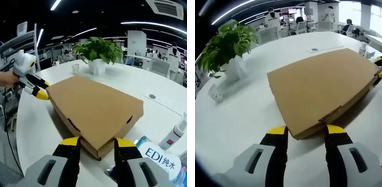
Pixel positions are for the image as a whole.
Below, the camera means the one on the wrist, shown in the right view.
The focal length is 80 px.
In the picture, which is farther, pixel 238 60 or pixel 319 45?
pixel 319 45

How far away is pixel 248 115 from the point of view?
0.243 m

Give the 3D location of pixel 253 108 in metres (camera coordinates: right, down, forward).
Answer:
(-0.117, 0.050, 0.254)

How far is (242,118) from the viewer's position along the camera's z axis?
24.1 cm

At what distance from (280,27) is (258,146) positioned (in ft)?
9.678

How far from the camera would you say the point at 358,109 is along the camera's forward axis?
0.543 ft

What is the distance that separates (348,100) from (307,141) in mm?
125

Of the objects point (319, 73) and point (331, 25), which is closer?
point (319, 73)

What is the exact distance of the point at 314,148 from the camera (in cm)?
14.7

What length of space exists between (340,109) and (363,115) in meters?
0.136

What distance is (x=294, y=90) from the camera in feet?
0.455

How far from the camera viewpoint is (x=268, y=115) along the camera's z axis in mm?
226

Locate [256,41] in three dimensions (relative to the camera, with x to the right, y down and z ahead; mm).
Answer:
(-210, -303, 399)

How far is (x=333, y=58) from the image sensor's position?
179 millimetres

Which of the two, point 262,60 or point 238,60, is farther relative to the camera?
point 262,60

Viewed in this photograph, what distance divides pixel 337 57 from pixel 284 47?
0.459 m

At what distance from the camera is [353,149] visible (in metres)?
0.043
